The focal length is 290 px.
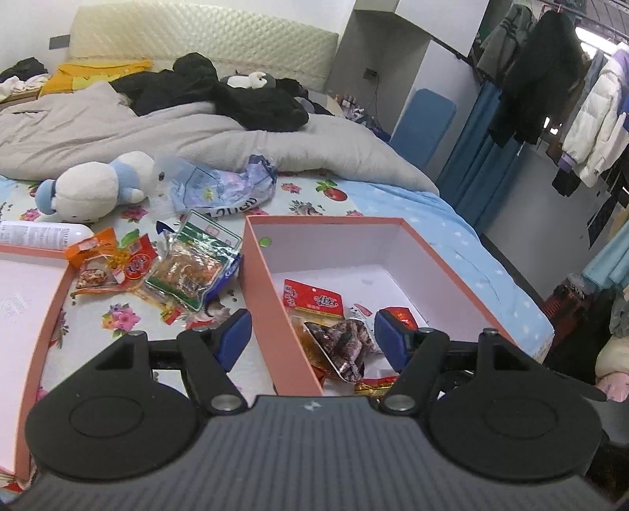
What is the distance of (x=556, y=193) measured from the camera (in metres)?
1.565

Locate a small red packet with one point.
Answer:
[399,316]

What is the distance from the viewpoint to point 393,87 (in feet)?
6.035

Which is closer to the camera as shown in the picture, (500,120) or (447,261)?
(447,261)

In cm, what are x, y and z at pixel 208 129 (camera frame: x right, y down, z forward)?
(-27.6, -30.5, 69.1)

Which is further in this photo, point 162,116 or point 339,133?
point 339,133

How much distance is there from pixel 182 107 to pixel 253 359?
0.719 metres

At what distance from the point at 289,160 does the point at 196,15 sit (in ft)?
4.651

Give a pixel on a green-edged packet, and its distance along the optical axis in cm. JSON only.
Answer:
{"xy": [193, 271], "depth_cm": 41.0}

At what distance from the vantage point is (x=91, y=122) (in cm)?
60.9

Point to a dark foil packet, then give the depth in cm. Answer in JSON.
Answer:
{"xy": [342, 346], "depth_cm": 35.0}

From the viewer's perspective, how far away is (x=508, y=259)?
6.649 ft

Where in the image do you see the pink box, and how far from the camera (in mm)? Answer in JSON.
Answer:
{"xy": [274, 314], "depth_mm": 312}

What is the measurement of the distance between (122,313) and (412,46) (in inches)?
84.65

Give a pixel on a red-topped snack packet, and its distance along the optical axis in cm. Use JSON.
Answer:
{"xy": [312, 300], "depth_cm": 45.1}

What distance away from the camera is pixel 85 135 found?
1.737ft

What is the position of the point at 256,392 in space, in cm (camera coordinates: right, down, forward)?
(-7.0, 17.8, 32.2)

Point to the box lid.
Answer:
(35, 310)

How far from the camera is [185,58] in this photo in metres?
0.975

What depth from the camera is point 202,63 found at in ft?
3.107

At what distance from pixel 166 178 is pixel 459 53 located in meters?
2.087

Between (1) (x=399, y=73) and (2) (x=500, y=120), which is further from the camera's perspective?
(1) (x=399, y=73)

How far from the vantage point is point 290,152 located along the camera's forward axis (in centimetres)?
76.3
